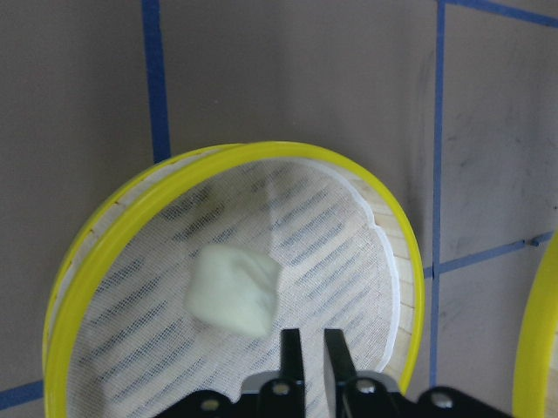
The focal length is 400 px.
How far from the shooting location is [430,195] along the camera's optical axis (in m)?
0.356

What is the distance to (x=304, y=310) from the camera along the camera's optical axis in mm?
270

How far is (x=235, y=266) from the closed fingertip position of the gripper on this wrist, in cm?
8.0

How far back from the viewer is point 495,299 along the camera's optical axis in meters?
0.432

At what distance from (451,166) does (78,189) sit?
0.305 metres

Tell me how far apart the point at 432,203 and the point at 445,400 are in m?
0.277

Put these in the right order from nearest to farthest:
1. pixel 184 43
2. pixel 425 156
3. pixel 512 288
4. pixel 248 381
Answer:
pixel 248 381, pixel 184 43, pixel 425 156, pixel 512 288

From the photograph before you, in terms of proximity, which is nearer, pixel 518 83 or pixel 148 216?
pixel 148 216

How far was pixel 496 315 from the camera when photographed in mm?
437

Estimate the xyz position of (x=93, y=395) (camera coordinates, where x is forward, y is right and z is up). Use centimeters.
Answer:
(20.6, -9.7, -9.6)

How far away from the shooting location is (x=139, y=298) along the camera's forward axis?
21.5 cm

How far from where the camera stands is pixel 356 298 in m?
0.286

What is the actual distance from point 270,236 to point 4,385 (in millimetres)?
160

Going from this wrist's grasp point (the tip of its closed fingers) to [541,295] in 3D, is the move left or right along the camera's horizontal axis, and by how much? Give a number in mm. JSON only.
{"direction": "right", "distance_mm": 117}

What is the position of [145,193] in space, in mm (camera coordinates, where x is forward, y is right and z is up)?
(170, -58, 6)

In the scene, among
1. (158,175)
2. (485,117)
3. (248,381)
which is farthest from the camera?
(485,117)

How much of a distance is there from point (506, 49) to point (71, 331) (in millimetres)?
430

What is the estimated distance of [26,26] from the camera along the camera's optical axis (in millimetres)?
190

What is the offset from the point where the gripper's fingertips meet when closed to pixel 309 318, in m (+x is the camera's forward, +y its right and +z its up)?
(0.111, 0.006, -0.016)

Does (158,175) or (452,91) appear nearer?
(158,175)

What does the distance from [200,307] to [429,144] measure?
239mm

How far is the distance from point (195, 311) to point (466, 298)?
296 millimetres

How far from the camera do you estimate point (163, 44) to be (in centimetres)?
22.4

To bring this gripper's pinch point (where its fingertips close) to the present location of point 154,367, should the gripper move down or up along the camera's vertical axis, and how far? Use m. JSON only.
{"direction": "down", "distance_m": 0.029}

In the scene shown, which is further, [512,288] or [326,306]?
[512,288]

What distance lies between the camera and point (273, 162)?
9.59 inches

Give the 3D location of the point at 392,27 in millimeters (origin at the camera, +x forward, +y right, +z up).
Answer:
(310, 85, 139)
